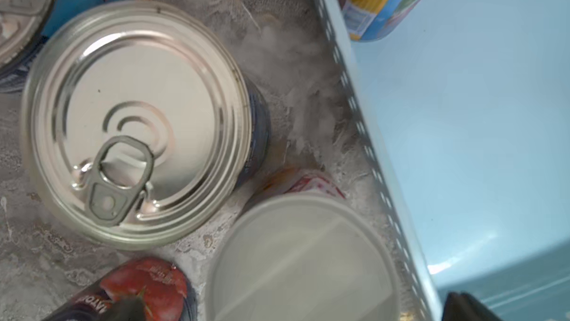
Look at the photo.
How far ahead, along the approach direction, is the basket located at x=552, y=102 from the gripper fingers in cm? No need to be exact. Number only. 14
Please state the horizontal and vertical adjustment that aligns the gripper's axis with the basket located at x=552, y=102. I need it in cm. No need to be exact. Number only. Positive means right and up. [+18, +0]
